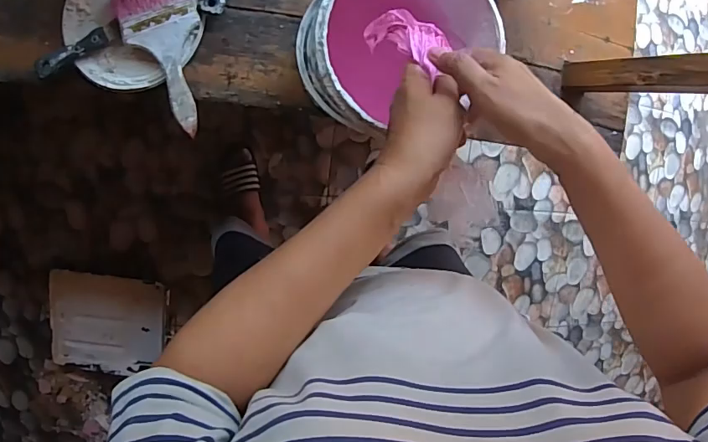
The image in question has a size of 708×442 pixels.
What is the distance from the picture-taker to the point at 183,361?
0.353m

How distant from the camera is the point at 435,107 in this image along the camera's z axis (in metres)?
0.378

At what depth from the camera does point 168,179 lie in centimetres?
129.2

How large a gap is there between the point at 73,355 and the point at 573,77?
4.681 ft

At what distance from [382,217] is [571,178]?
5.63 inches

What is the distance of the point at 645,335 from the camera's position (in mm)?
363

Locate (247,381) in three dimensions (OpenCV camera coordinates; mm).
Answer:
(-78, 119, 362)

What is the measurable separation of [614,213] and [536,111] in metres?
0.096

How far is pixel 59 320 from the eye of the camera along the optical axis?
1.266 metres

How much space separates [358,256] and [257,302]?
0.268 ft

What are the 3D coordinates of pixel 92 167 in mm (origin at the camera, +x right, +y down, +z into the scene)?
(-683, -131, 1219)

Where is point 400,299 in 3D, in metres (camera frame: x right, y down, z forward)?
(0.037, 0.064, 0.413)

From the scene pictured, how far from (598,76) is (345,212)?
44.2 cm

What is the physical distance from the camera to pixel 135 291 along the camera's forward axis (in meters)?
1.306

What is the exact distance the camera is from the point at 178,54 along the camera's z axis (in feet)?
1.810

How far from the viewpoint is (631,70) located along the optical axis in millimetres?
541

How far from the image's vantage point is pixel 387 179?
0.368m
